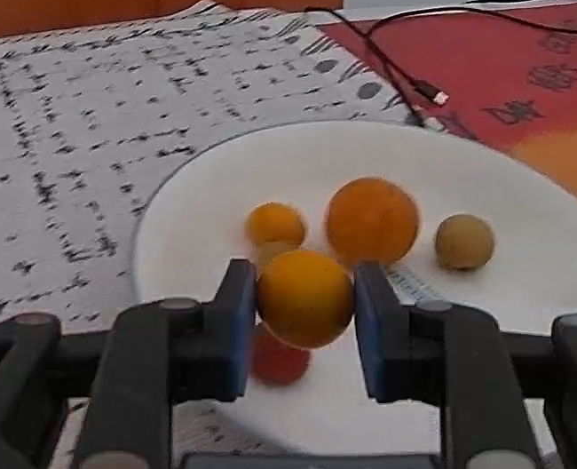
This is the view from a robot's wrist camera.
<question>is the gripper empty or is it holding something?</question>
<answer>it's holding something between its fingers.</answer>
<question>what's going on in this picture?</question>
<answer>a black gripper is holding a round orange item above a white dish with a few other round items in it, on a patterned cloth.</answer>
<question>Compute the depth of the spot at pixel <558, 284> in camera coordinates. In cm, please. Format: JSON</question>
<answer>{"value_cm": 27.5}</answer>
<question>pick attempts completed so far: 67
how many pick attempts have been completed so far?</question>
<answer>67 pick attempts have been completed so far.</answer>
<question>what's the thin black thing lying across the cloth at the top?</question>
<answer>a cable</answer>
